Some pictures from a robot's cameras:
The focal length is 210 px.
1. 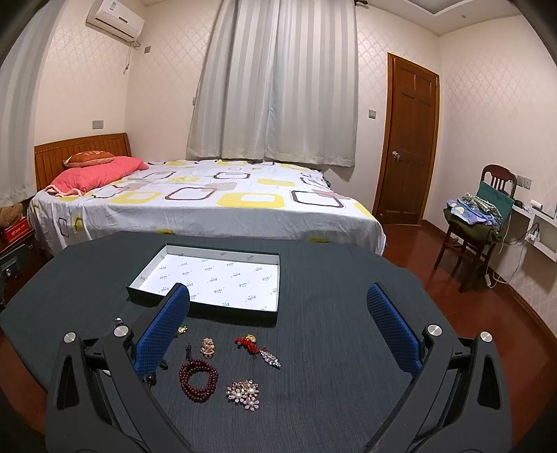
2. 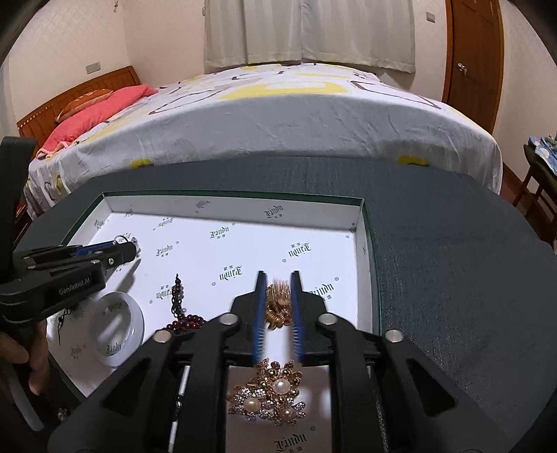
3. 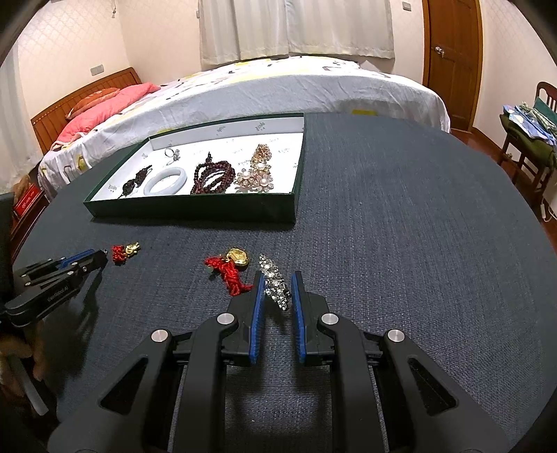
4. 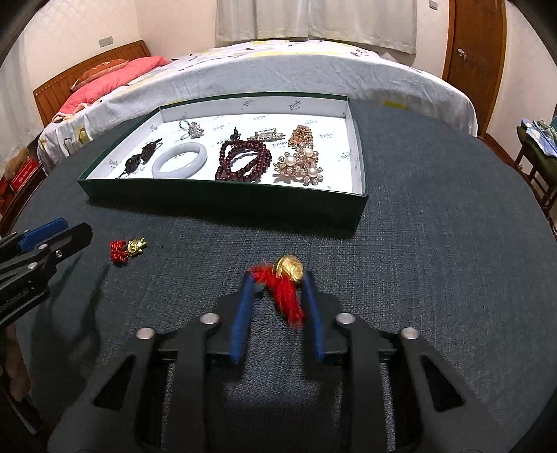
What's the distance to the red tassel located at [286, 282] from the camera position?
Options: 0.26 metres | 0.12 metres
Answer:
0.12 metres
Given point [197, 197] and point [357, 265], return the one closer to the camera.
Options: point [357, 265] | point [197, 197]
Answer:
point [357, 265]
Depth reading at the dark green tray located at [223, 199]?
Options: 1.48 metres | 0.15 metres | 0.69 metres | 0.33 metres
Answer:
0.15 metres
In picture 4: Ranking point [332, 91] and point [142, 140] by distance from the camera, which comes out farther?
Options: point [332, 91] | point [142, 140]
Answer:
point [332, 91]
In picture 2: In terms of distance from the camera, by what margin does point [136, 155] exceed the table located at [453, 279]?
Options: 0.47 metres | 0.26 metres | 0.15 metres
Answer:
0.26 metres
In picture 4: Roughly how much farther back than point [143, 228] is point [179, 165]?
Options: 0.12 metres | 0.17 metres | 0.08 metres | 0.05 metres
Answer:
0.05 metres
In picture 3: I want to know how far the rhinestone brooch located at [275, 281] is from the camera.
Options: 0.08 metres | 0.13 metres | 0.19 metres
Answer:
0.13 metres
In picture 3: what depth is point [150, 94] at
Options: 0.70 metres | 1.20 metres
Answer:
1.20 metres
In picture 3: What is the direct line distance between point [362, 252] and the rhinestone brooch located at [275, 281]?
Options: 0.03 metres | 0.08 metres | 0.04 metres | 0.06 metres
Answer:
0.08 metres
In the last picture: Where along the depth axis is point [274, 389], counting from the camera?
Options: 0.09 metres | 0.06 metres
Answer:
0.09 metres
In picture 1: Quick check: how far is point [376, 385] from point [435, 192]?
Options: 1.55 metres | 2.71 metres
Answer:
2.71 metres
